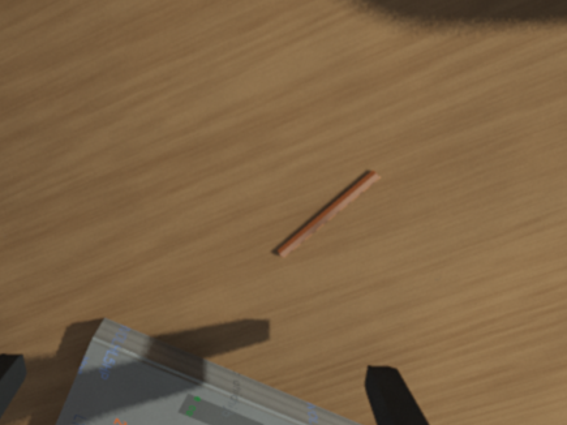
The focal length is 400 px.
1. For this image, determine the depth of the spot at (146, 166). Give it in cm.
approx. 11.2 cm
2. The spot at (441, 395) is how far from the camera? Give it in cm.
approx. 14.6 cm
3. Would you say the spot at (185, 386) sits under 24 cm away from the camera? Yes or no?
yes
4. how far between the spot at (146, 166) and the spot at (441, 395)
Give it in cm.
approx. 12.5 cm
